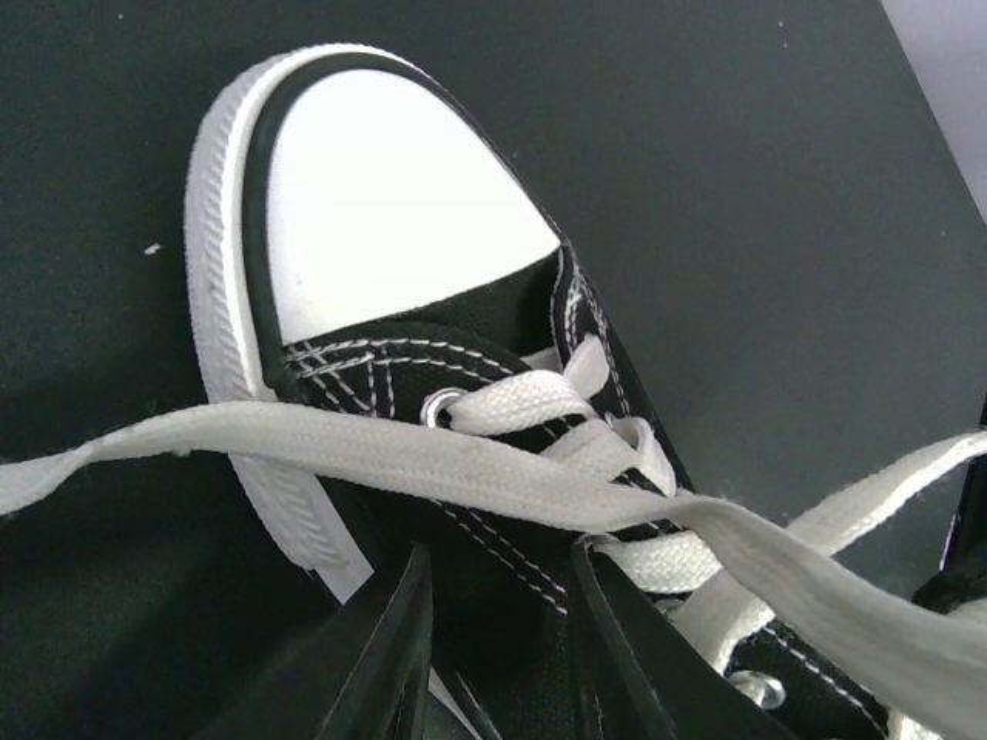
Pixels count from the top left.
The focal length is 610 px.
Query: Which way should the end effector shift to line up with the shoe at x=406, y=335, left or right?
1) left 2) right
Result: 1
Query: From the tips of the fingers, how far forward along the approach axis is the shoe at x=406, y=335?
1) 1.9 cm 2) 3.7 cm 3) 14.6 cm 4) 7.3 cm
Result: 1
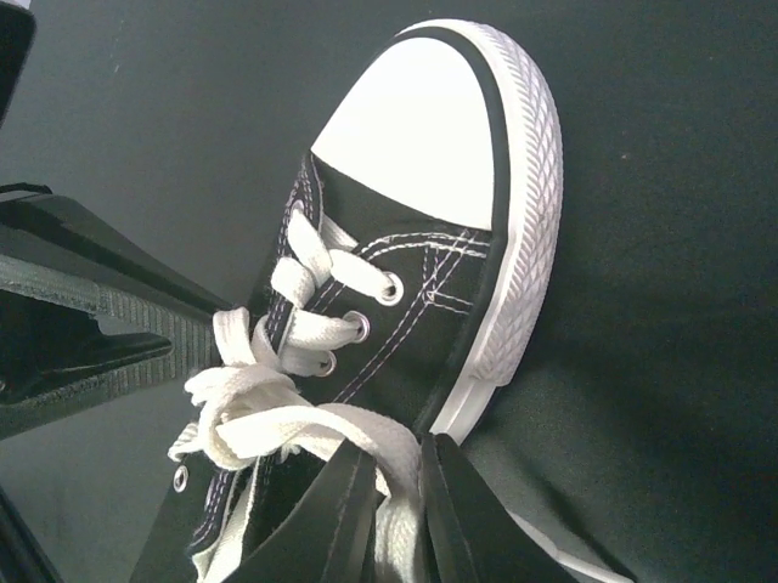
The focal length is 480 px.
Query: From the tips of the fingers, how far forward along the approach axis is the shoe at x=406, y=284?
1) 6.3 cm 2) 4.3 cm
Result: 2
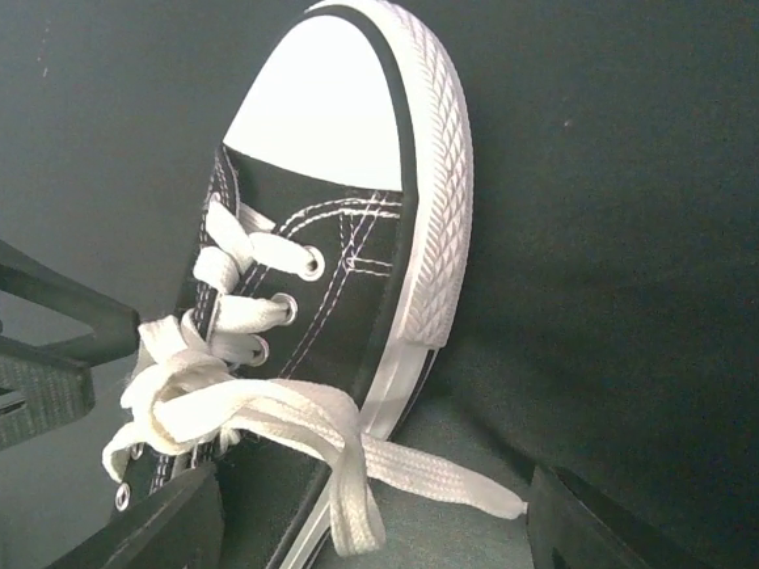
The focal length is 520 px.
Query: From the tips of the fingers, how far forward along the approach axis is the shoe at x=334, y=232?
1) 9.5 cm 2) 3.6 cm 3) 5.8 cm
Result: 3
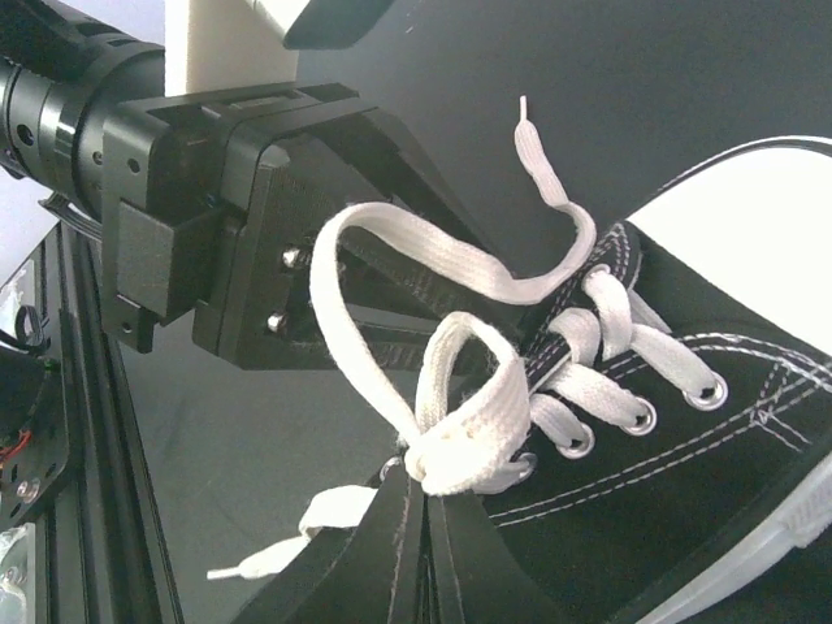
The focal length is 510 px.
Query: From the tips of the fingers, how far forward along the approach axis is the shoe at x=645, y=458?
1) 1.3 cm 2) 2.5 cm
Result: 2
